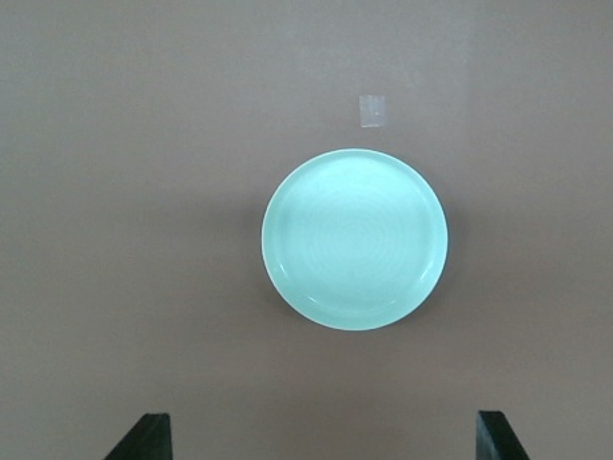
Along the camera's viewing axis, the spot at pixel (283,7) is 0.488 metres out.
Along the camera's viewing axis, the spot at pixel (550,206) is 0.499 metres out.
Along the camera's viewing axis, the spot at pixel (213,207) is 0.533 metres out.
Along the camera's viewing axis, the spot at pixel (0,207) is 0.553 metres out.
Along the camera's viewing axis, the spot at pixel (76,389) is 0.586 metres out.
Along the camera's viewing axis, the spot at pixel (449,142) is 0.498 metres out.
